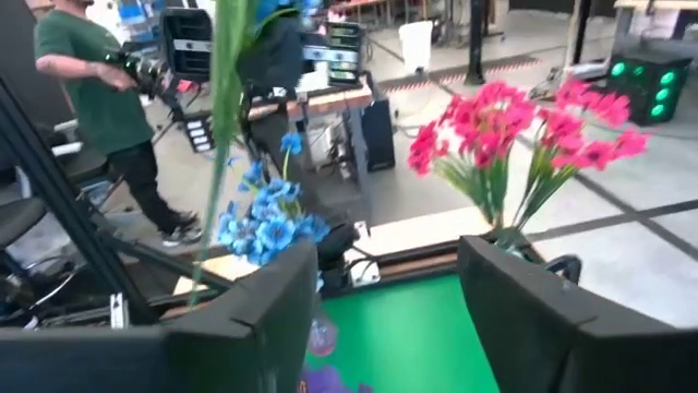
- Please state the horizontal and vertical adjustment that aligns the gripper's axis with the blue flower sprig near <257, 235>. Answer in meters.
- It's 0.106m left and 0.117m down.
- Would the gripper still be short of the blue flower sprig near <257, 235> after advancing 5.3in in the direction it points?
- Yes.
